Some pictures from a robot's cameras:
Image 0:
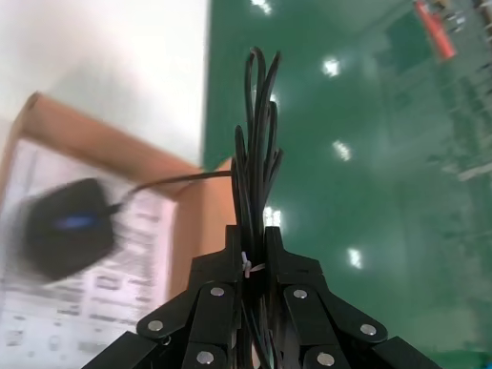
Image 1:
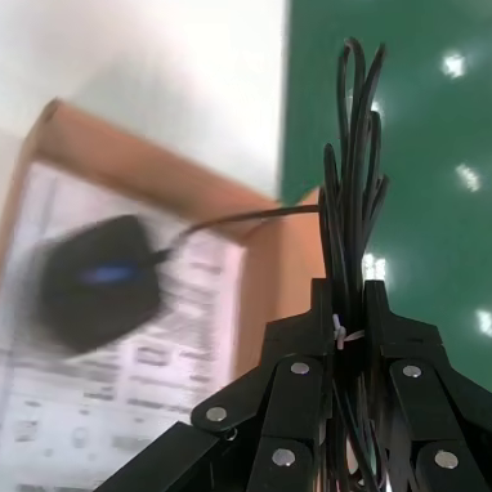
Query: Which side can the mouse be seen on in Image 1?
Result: left
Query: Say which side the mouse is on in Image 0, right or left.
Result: left
